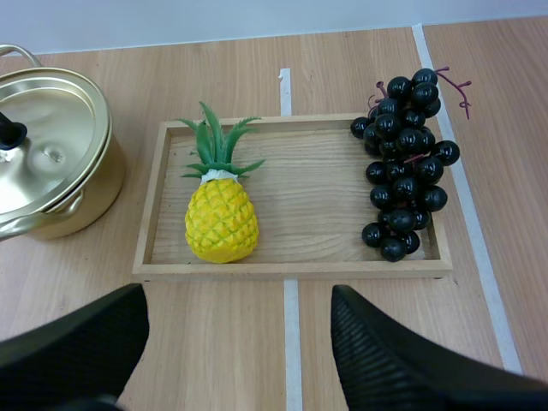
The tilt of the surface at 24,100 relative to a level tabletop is 7°.
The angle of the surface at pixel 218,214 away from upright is 84°.
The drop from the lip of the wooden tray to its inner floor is 16 mm.
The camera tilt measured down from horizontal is 65°.
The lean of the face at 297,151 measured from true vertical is 89°.
